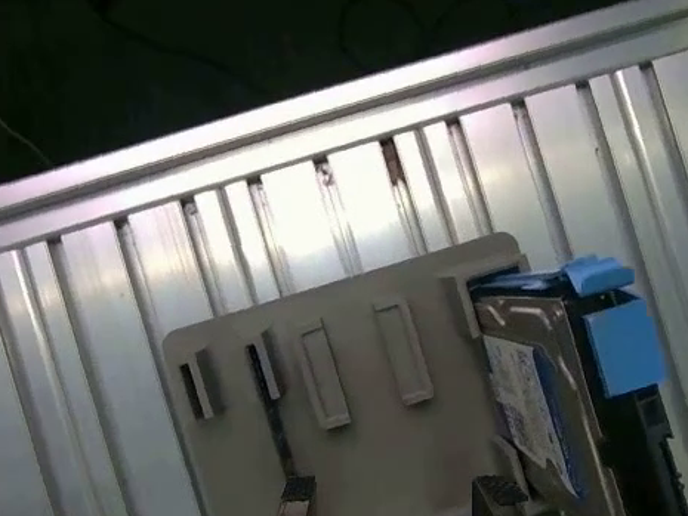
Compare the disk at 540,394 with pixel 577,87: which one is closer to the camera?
The disk at 540,394.
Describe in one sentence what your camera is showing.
A grey plate with raised rectangular features sits on a ribbed silvery metal surface, with a hard drive in a black carrier with blue parts standing at its right side and a dark area beyond the metal edge.
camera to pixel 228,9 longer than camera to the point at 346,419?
Yes.
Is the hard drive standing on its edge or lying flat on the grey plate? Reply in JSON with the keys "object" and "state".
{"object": "hard drive", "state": "standing on its edge"}
